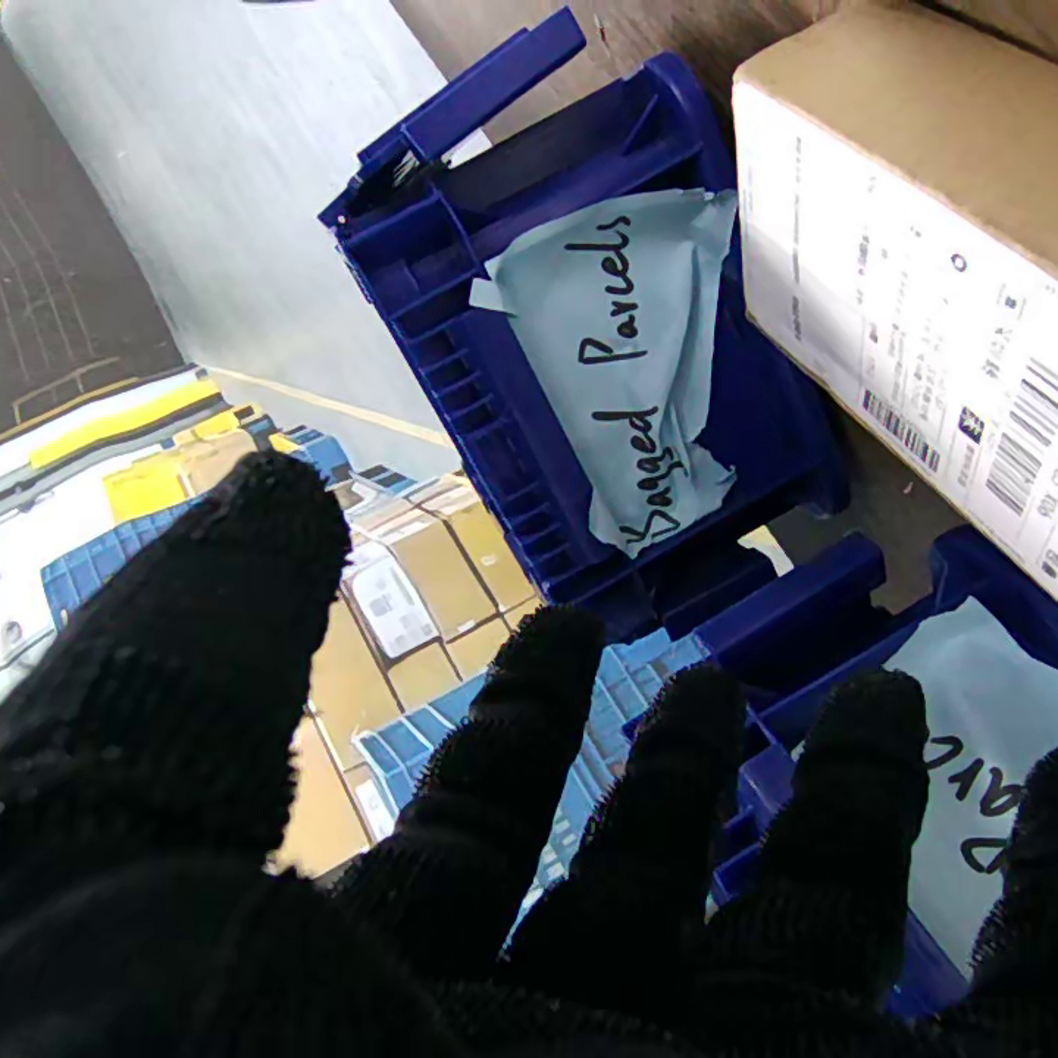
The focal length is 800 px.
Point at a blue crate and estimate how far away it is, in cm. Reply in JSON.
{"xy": [425, 218], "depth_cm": 27.6}
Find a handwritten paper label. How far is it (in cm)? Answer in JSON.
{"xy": [601, 288], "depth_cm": 29.8}
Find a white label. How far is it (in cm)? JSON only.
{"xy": [1001, 379], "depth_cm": 15.9}
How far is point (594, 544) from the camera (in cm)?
31.1
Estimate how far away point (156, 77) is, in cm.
78.9
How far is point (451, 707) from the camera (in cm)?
50.6
